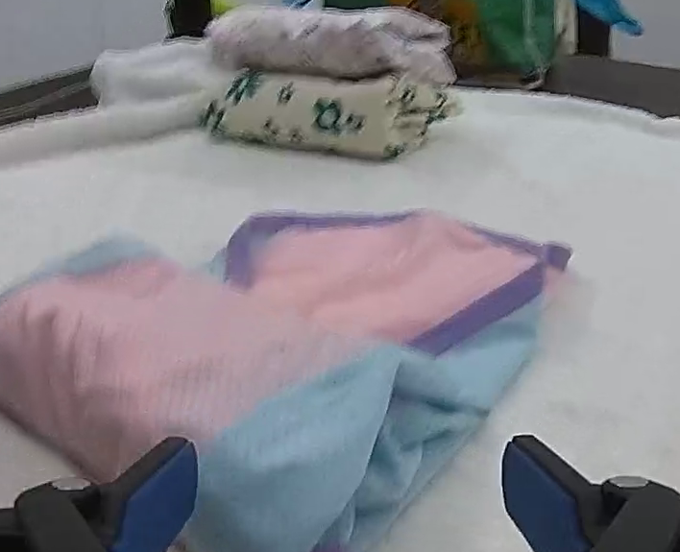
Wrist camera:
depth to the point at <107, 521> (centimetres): 9.6
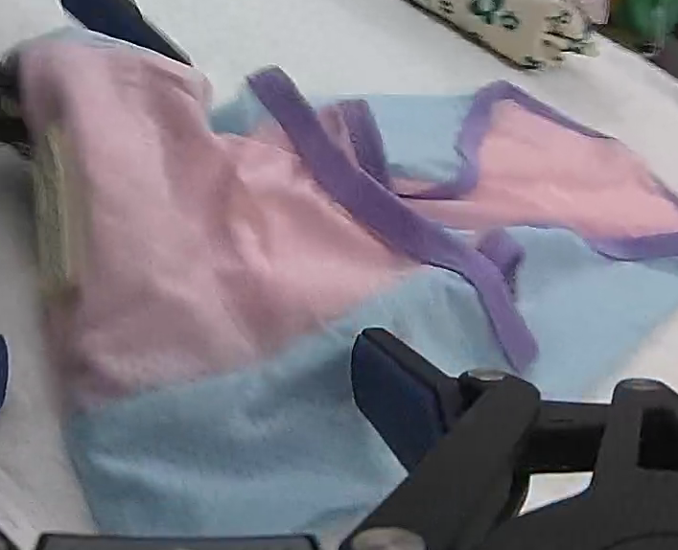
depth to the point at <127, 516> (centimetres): 13.8
